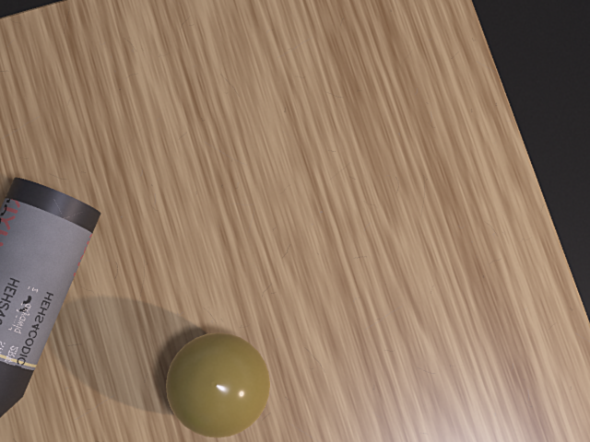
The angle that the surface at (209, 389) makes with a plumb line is 81°.
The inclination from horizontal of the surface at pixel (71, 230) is 50°.
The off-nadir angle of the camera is 11°.
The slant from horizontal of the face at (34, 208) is 3°.
